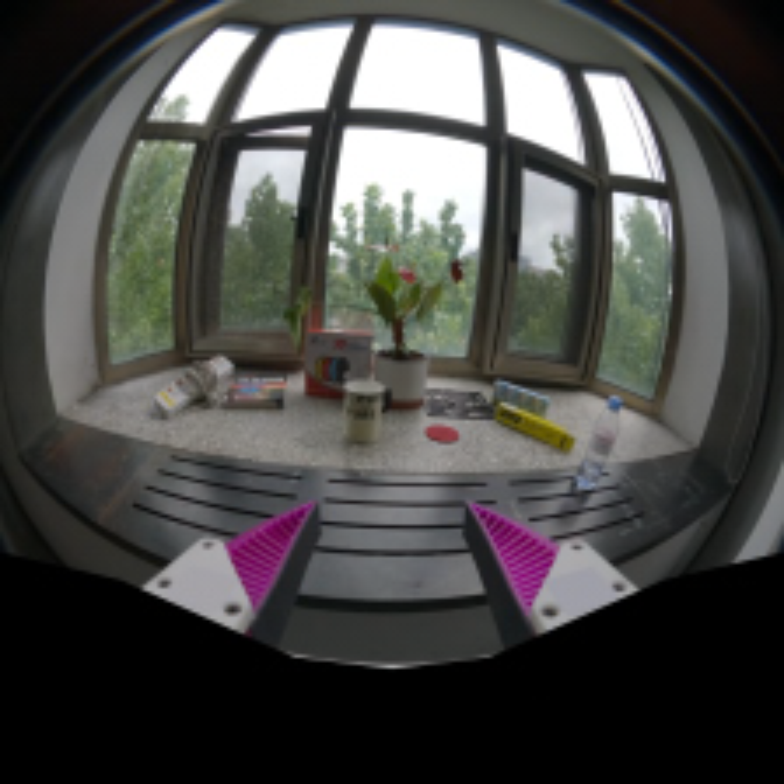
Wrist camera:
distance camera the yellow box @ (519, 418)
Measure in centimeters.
Seen from the camera, the yellow box @ (519, 418) lies at a depth of 83.6 cm.
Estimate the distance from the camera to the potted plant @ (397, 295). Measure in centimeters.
In this image, the depth of the potted plant @ (397, 295) is roughly 102.8 cm.
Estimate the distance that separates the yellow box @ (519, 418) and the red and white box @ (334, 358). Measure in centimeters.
The estimated distance from the red and white box @ (334, 358) to the yellow box @ (519, 418) is 58.6 cm.
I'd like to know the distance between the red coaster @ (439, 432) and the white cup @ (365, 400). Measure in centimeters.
Straight-line distance, the red coaster @ (439, 432) to the white cup @ (365, 400): 23.3 cm.
